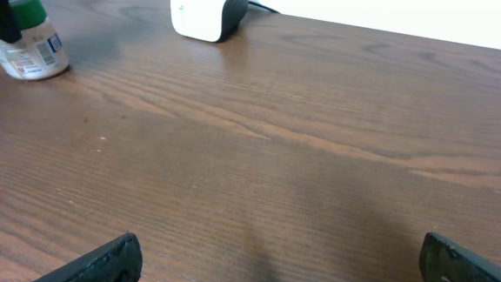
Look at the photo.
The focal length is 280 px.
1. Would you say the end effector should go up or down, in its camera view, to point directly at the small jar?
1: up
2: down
1: up
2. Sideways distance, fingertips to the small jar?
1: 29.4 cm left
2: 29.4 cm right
1: 29.4 cm left
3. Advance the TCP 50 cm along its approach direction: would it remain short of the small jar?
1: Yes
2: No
2: No
